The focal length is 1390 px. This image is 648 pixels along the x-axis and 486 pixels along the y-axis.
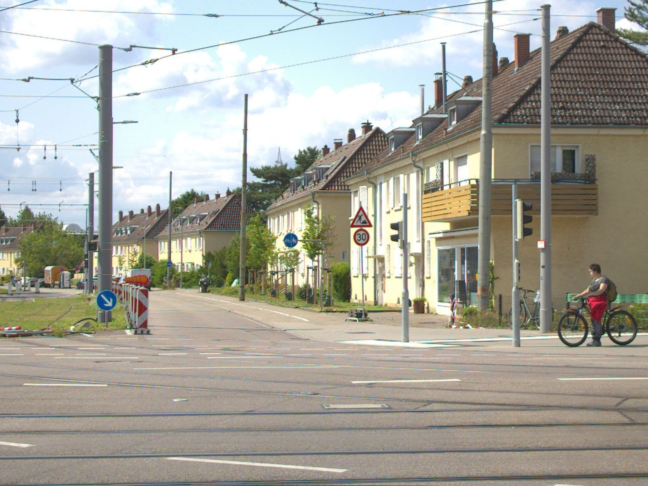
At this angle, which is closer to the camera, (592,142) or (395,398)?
(395,398)

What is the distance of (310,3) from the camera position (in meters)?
22.4

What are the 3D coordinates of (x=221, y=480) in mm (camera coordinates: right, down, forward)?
(-702, 1615, 9513)

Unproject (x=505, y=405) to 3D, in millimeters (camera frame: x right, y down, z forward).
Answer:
(1900, 1687, 14516)

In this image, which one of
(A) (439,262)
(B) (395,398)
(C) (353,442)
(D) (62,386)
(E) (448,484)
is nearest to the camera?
(E) (448,484)

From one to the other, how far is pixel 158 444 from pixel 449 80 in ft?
187

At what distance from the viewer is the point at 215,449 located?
1114 cm

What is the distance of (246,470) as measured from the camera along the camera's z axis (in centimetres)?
1002

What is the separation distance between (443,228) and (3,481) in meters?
45.1

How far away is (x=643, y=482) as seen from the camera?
9.38 m

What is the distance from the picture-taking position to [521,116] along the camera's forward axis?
149ft

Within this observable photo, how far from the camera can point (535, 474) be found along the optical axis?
9.68 meters

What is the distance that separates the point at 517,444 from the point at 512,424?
143 cm

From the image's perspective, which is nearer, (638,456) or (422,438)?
(638,456)

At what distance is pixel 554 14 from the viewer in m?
35.5

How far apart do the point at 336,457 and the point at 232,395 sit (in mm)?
5236

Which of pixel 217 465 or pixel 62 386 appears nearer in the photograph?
pixel 217 465

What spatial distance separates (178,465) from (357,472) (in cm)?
135

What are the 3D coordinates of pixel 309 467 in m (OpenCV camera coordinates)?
(-0.11, 1.62, 10.08)

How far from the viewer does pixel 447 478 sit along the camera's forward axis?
954cm

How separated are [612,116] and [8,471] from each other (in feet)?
125

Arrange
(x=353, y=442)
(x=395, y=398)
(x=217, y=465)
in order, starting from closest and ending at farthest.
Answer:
(x=217, y=465), (x=353, y=442), (x=395, y=398)

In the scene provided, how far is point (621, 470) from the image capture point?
9741 mm
